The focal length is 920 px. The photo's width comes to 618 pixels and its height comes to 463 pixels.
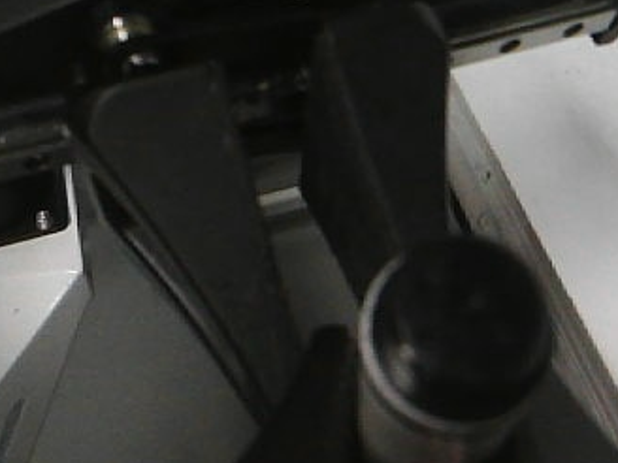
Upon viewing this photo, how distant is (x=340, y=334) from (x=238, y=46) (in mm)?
59

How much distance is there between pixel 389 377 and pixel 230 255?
5.4 cm

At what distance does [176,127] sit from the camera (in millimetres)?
133

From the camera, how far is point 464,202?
1.103 ft

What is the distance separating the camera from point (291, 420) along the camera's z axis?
0.091 meters

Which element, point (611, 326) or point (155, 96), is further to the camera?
point (611, 326)

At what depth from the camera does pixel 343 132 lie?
0.458 ft

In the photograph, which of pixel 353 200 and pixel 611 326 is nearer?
pixel 353 200

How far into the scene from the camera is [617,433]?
271 mm

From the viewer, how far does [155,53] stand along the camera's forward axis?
0.142 meters

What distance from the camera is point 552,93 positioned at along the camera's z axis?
320mm

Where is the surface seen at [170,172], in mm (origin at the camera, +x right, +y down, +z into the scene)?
(-19, -8, 131)

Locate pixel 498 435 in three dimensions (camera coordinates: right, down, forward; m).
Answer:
(0.016, 0.018, 0.081)

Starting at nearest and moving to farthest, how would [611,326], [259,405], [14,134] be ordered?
[259,405]
[14,134]
[611,326]

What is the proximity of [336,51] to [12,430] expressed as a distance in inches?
15.12

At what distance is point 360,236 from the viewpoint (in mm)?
140

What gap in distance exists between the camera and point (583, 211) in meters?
0.299

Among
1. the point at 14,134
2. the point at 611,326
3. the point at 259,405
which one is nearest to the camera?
the point at 259,405

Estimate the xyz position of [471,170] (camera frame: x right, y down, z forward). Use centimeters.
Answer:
(6.0, -2.2, 33.8)

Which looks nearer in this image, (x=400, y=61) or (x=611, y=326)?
(x=400, y=61)

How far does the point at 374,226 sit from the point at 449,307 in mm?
59

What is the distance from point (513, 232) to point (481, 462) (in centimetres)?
23.9

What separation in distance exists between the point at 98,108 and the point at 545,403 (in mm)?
77
